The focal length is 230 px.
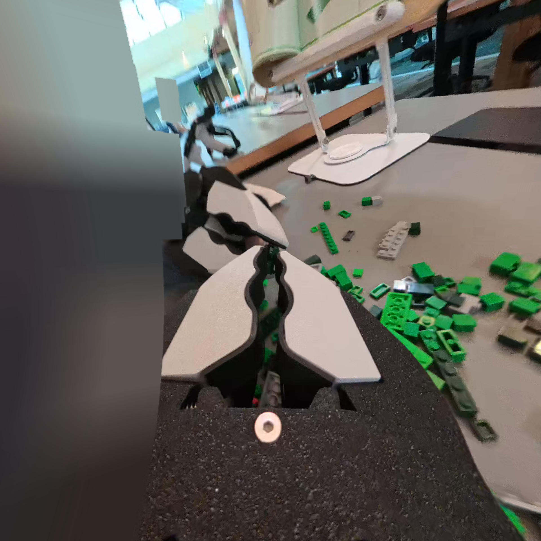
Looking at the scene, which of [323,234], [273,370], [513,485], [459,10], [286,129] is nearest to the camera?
[513,485]

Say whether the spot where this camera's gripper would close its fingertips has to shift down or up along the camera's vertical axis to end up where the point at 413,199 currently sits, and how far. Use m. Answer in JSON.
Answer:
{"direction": "up", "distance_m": 0.073}

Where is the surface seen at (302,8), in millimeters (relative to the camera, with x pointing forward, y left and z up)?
(322, -46, 371)

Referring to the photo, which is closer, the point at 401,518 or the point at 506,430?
the point at 401,518

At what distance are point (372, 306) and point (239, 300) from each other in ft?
0.42

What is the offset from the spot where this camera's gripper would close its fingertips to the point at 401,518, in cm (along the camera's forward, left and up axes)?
(-10.5, -2.2, -5.1)

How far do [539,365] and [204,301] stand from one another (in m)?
0.18

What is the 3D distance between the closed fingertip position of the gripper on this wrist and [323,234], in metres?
0.15

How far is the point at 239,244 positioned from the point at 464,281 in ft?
0.61

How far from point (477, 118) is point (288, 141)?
1.178ft

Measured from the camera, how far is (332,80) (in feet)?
10.77

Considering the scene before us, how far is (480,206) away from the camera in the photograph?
8.61 inches

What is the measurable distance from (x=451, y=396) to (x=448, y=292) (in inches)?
2.77

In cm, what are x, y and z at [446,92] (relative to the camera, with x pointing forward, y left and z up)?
(160.2, -124.0, 125.8)

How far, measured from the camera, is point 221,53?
4.68 meters

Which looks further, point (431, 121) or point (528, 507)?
point (431, 121)

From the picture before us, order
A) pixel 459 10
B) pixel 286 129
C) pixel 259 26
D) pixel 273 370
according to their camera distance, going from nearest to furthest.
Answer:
pixel 273 370 → pixel 259 26 → pixel 286 129 → pixel 459 10

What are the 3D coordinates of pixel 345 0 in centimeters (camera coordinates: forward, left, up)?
(28.1, -9.2, 33.4)

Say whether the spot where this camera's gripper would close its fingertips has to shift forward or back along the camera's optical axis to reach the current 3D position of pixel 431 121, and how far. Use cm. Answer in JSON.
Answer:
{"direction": "forward", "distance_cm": 26.7}

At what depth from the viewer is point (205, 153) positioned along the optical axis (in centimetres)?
65.4

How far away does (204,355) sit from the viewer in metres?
0.07

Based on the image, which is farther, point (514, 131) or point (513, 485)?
point (514, 131)

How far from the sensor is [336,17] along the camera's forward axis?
0.970ft

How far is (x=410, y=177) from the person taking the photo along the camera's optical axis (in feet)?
0.99

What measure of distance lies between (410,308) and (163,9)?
657.9 centimetres

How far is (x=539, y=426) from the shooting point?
106 mm

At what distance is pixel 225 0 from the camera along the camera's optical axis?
3.79 metres
